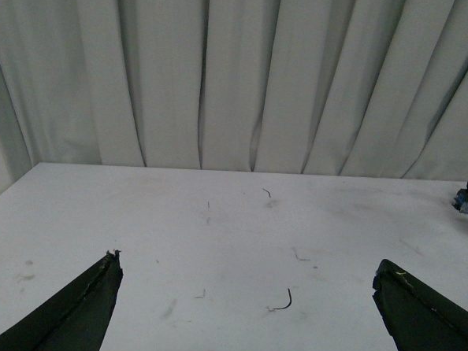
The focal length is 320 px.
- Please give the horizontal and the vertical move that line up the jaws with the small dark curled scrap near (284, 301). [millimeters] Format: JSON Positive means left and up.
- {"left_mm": -78, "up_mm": -256}
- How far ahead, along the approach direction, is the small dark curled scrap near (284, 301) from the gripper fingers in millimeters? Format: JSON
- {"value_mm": 199}
